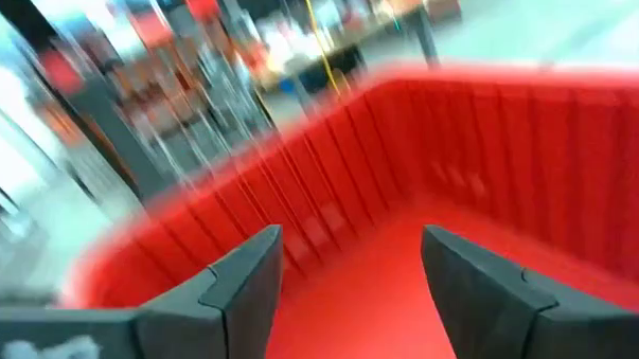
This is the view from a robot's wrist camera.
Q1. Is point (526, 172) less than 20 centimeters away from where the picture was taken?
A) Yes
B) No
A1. B) No

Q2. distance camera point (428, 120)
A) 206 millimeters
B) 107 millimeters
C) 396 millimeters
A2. C) 396 millimeters

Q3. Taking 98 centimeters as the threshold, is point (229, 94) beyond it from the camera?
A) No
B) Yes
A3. B) Yes

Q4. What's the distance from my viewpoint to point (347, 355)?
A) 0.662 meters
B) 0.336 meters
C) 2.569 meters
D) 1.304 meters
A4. B) 0.336 meters

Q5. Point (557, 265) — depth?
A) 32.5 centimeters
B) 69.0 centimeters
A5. A) 32.5 centimeters

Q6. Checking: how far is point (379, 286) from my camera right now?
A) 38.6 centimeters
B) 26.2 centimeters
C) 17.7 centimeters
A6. A) 38.6 centimeters

